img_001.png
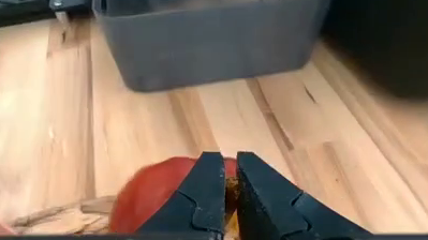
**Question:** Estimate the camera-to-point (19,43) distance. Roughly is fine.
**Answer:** 37 cm

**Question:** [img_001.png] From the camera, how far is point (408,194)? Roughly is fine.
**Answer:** 24 cm

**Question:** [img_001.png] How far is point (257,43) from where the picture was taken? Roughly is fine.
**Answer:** 29 cm

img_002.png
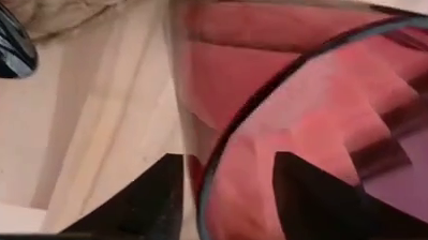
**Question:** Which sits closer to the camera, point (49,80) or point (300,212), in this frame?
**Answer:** point (300,212)

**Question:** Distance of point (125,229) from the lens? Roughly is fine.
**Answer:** 6 cm

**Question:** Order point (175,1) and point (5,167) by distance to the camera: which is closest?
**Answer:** point (175,1)

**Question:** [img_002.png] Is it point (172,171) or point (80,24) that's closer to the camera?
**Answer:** point (172,171)

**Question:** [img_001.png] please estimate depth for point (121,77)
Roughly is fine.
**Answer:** 31 cm

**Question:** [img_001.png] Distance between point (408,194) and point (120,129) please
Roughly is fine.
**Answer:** 22 cm

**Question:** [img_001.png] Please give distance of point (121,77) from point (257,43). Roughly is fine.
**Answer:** 12 cm

